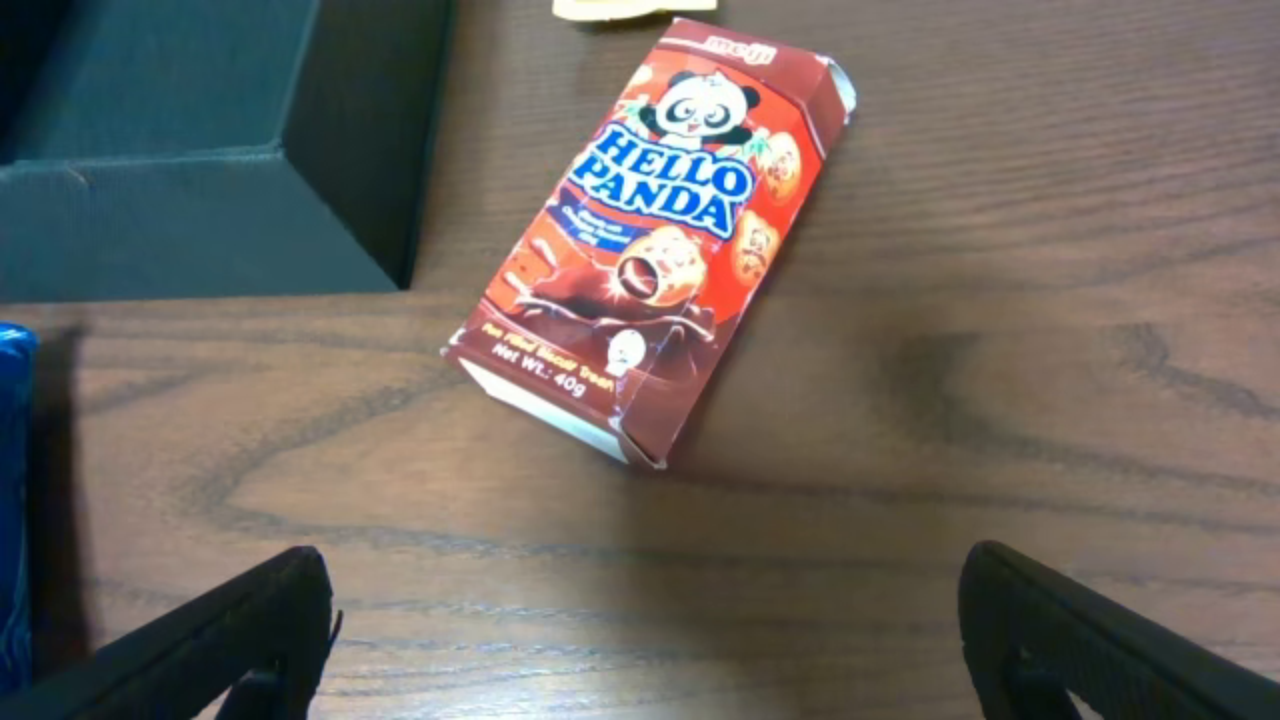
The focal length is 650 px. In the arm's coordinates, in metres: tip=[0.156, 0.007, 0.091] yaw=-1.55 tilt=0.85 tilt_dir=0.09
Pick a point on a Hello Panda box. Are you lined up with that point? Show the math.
Hello Panda box: pixel (593, 337)
Going straight down, the gripper lands at: (665, 620)
Error right in the picture ≈ -0.017 m
Error up in the picture ≈ 0.070 m
Picture right, in the arm's axes = (cos(yaw), sin(yaw)) = (cos(-1.55), sin(-1.55)) = (0.021, -1.000)
Picture up, in the arm's axes = (-sin(yaw), cos(yaw)) = (1.000, 0.021)
Move = error right × picture right + error up × picture up = -0.017 × (0.021, -1.000) + 0.070 × (1.000, 0.021) = (0.070, 0.018) m
Target = tip + move = (0.156, 0.007) + (0.070, 0.018) = (0.226, 0.025) m
Length of the move = √(0.070² + 0.018²) = 0.072 m
Lined up (within 0.02 m)? 0.072 ≥ 0.02, so no
